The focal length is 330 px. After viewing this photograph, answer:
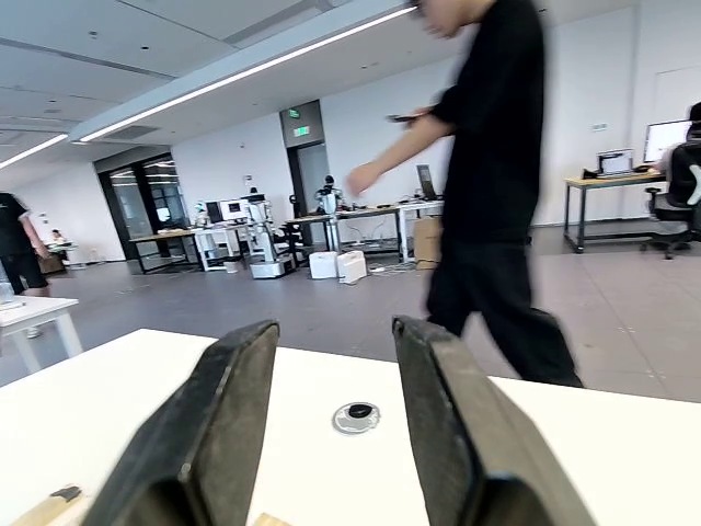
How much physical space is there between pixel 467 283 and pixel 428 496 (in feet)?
3.059

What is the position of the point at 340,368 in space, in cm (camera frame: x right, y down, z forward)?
(-0.6, 10.4, 45.6)

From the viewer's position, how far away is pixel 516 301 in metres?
0.878

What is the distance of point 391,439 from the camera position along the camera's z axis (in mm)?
322

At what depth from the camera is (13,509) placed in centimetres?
30.7

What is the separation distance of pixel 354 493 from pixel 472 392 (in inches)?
10.27

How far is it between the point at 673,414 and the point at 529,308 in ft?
2.045

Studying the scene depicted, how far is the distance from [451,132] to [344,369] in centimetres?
71.9

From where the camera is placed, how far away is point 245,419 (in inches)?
2.81

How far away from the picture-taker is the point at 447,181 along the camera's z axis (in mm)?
934

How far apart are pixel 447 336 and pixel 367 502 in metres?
0.246

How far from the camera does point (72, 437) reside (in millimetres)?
419

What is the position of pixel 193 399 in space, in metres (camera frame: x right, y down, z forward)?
(-0.028, 0.020, 0.061)

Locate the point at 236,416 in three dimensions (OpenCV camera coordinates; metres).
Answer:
(-0.022, 0.025, 0.066)

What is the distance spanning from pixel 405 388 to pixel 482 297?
2.991 feet

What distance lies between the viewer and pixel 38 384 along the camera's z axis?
58.4 cm

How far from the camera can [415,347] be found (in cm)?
7.7

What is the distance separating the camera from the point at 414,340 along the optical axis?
7.8cm
